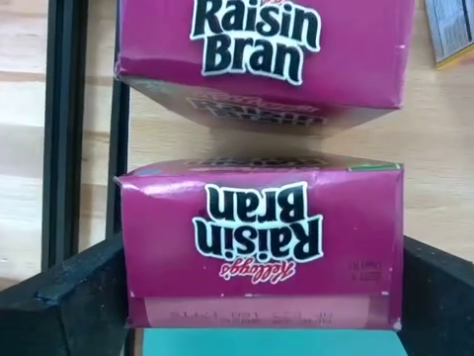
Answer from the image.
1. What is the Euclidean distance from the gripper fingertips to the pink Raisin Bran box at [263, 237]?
35 mm
